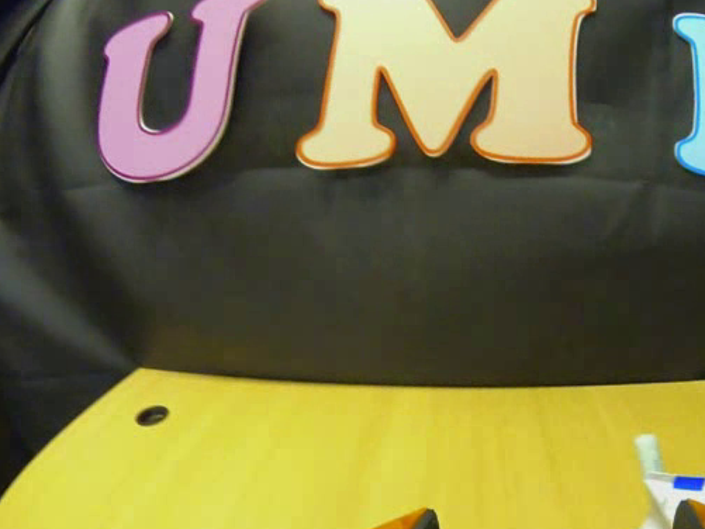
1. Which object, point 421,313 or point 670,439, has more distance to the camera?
point 421,313
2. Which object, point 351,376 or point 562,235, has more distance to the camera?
point 351,376
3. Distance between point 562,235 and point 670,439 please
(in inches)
12.6
